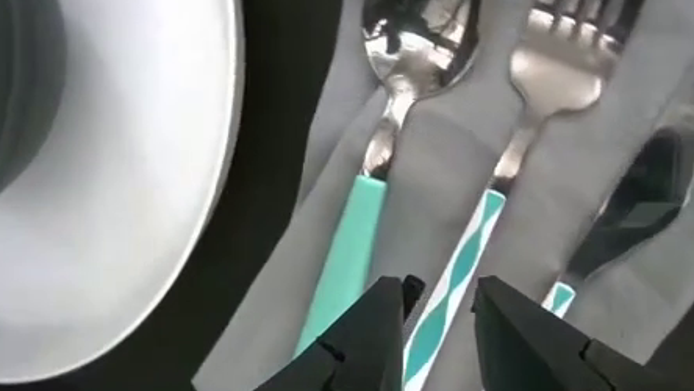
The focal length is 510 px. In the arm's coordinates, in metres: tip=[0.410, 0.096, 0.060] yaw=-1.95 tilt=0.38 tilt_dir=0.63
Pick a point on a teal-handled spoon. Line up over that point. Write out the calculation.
Teal-handled spoon: pixel (404, 32)
Going straight down, the gripper lands at: (490, 249)
Error right in the picture ≈ -0.028 m
Error up in the picture ≈ 0.067 m
Picture right, in the arm's axes = (cos(yaw), sin(yaw)) = (cos(-1.95), sin(-1.95)) = (-0.370, -0.929)
Picture up, in the arm's axes = (-sin(yaw), cos(yaw)) = (0.929, -0.370)
Move = error right × picture right + error up × picture up = -0.028 × (-0.370, -0.929) + 0.067 × (0.929, -0.370) = (0.073, 0.001) m
Goal = tip + move = (0.410, 0.096) + (0.073, 0.001) = (0.483, 0.097) m
Distance to move = √(0.073² + 0.001²) = 0.073 m
Already lined up (within 0.02 m)? 0.073 ≥ 0.02, so no
